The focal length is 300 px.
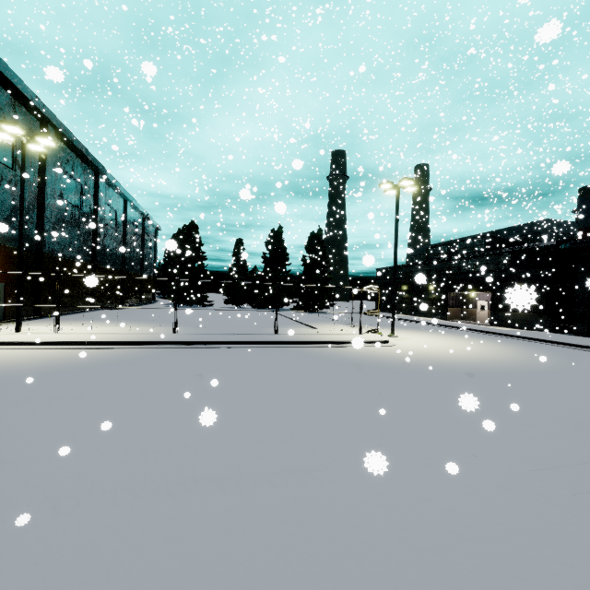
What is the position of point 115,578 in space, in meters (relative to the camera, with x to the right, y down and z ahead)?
(-1.63, 2.58, 2.69)

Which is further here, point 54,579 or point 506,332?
point 506,332

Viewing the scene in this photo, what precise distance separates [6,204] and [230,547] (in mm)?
26397

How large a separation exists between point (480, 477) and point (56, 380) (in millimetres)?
10255

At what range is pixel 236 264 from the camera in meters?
48.4

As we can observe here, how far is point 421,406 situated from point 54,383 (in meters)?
9.67

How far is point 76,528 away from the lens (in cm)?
321

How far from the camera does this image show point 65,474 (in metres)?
4.15

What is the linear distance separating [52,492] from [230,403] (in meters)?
3.61

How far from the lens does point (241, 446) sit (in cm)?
506

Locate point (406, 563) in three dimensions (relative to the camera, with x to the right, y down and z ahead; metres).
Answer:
(1.10, 2.67, 2.93)

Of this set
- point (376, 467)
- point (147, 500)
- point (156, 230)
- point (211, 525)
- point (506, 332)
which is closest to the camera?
point (376, 467)

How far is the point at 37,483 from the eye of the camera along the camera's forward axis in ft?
12.9

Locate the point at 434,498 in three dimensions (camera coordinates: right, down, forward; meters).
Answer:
(1.86, 2.70, 3.92)

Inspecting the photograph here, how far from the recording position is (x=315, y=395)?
7.78 meters

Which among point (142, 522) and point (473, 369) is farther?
point (473, 369)

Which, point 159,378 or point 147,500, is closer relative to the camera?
point 147,500

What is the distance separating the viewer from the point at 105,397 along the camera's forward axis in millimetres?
7098

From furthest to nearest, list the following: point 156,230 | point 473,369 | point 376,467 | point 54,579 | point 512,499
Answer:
point 156,230 → point 473,369 → point 512,499 → point 54,579 → point 376,467

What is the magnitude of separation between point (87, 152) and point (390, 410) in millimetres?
35162

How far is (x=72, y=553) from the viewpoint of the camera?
2.91m

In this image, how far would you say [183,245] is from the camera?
5059 cm

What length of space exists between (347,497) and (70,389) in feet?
24.5
